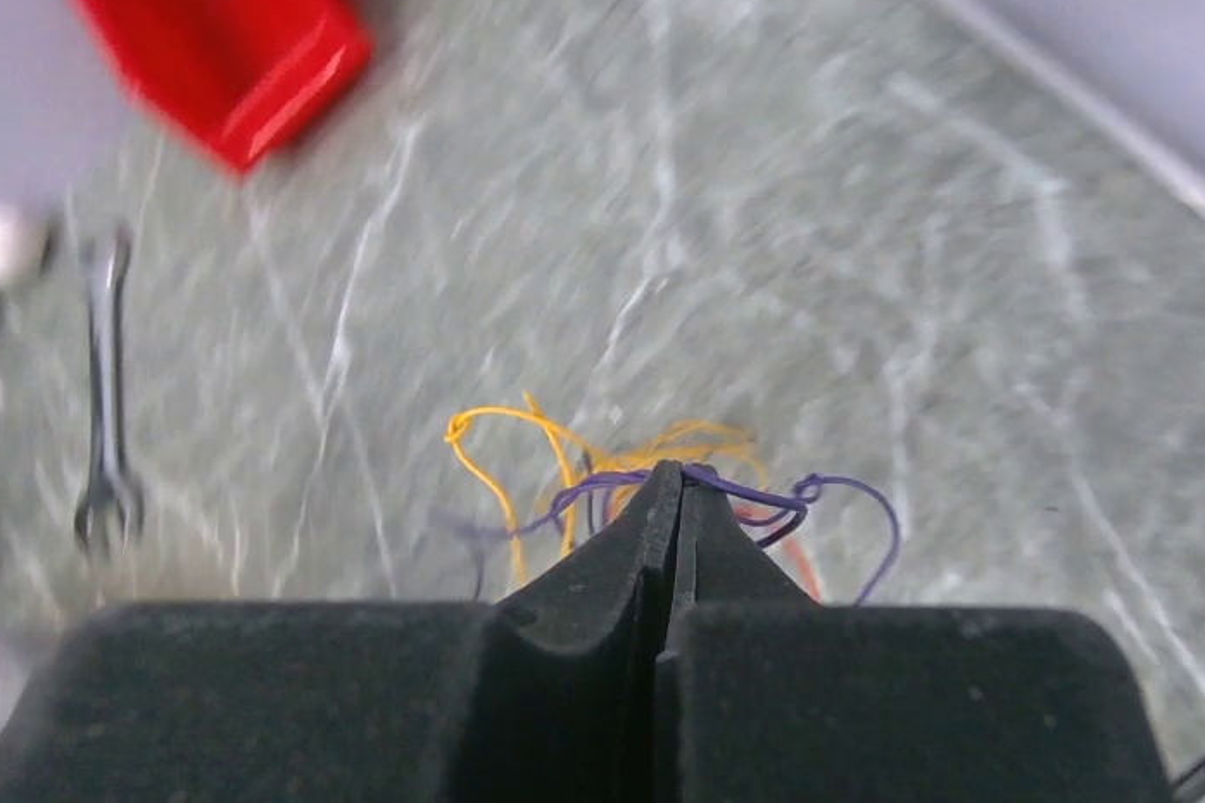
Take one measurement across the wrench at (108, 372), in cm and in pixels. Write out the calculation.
True size ~ 20.5 cm
Edges: (108, 237), (108, 531)
Size in pixels = 531 - 237 = 294 px
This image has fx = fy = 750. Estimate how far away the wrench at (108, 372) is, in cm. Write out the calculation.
Depth = focal length * true size / size in pixels = 750 * 20.5 / 294 = 52.3 cm
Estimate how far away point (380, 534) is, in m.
0.421
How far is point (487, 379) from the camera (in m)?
0.417
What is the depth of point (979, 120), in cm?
36.4
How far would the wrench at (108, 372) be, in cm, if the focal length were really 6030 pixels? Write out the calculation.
Depth = focal length * true size / size in pixels = 6030 * 20.5 / 294 = 420.5 cm
